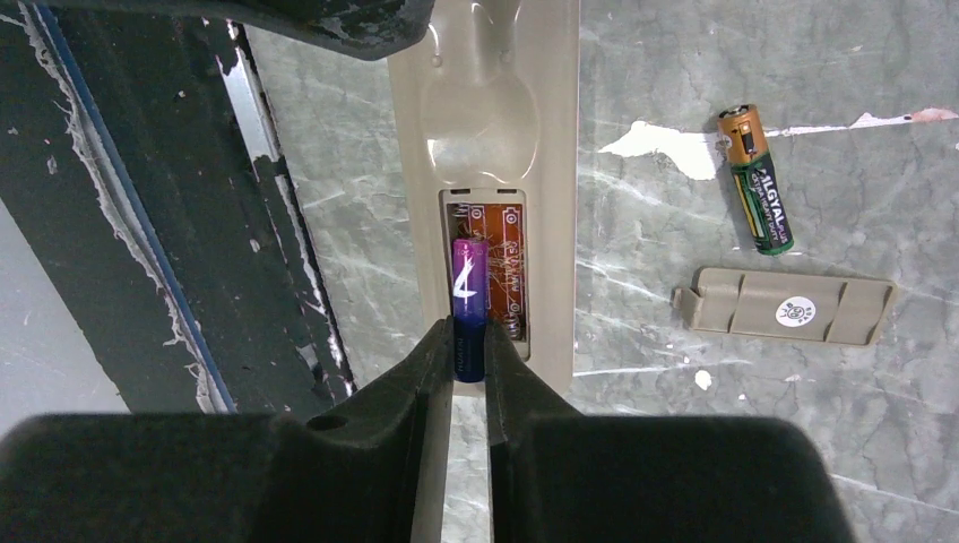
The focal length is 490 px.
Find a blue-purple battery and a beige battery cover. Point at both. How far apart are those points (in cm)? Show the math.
Blue-purple battery: at (471, 249), depth ≈ 13.9 cm
Beige battery cover: at (787, 306), depth ≈ 15.2 cm
Difference across the image ≈ 9.9 cm
Depth difference = 15.2 − 13.9 = 1.3 cm
Straight-line distance = √(difference across the image² + depth difference²) = √(9.9² + 1.3²) = 10.0 cm
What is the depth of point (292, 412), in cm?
21.4
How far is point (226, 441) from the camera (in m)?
0.032
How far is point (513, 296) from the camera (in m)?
0.147
